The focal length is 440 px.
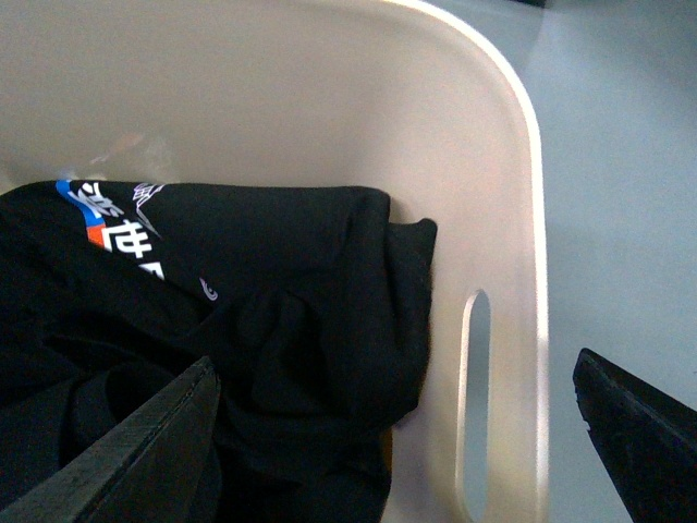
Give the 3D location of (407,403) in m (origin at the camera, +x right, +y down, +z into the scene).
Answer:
(0.029, 0.066, 0.210)

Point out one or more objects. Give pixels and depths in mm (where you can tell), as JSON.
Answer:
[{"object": "black garment", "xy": [271, 315], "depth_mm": 274}, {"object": "slot wall", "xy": [512, 218]}]

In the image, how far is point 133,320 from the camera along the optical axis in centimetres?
26.9

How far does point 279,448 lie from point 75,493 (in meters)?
0.17

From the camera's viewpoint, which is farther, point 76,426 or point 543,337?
point 76,426

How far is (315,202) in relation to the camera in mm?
253

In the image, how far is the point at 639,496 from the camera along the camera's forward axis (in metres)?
0.08

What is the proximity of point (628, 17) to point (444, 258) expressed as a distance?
1.547 feet

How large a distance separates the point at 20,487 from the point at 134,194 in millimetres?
173

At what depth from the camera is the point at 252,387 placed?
0.25 m

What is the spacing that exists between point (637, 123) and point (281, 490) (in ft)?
1.54

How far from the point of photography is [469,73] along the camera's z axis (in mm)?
161

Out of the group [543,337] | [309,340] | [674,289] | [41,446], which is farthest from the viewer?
[674,289]

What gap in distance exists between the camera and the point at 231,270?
27.6 cm

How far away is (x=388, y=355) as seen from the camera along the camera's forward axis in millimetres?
201

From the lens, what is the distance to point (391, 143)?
0.729ft

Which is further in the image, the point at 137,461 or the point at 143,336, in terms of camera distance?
the point at 143,336

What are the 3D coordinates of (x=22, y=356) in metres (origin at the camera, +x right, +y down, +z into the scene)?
(-0.188, 0.052, 0.247)
